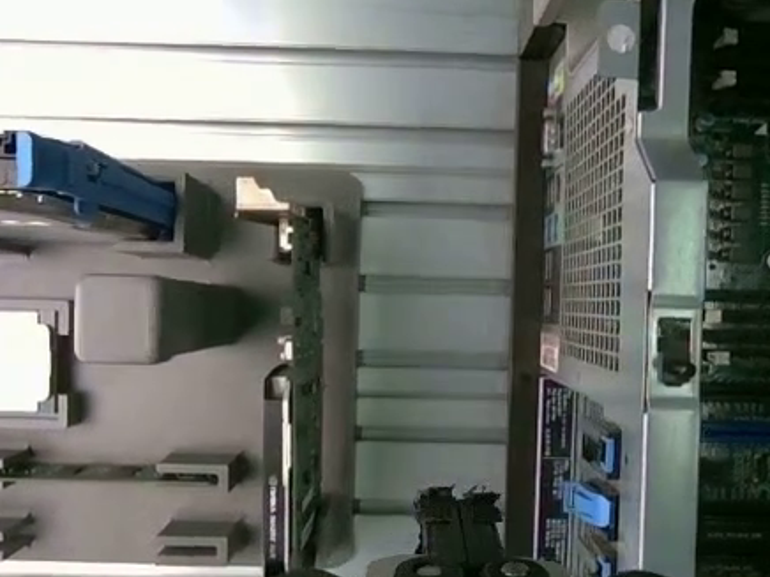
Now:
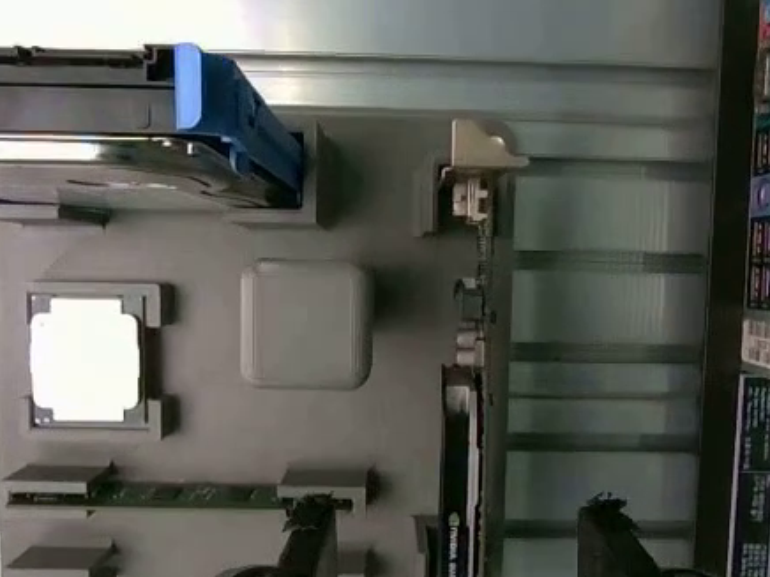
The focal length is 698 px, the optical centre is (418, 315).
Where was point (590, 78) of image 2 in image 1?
[420, 138]
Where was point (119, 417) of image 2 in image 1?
[33, 408]
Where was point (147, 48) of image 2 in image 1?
[5, 132]
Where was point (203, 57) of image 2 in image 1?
[34, 139]
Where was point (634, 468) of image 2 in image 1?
[462, 456]
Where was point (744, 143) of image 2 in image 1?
[538, 190]
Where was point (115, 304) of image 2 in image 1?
[33, 316]
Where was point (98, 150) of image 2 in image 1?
out of view
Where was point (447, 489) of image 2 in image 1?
[268, 457]
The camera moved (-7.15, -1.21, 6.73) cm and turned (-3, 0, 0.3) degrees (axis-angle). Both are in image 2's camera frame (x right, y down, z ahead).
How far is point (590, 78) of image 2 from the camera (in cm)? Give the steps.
Match in image 1: (420, 138)
Lens distortion: small
Without the rotation = (420, 138) rotated by (3, 0, -0.3) degrees = (419, 99)
Disparity in x = 419 - 590 = -171 px
Pixels from centre = 419 - 418 = 1 px
Depth = (focal length * move right - pixels from centre * move ahead) / disparity = (698 * (-7.15) - 1 * 6.73) / (-171) = (-4990.7 - 6.73) / (-171) = -4997.43 / (-171) = 29.2 cm
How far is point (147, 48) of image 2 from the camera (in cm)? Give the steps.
Match in image 1: (5, 132)
Lens distortion: small
Without the rotation = (5, 132) rotated by (3, 0, -0.3) degrees = (-2, 95)
Disparity in x = -2 - 147 = -149 px
Pixels from centre = -2 - 418 = -420 px
Depth = (focal length * move right - pixels from centre * move ahead) / disparity = (698 * (-7.15) - (-420) * 6.73) / (-149) = (-4990.7 - (-2826.6)) / (-149) = -2164.1 / (-149) = 14.5 cm
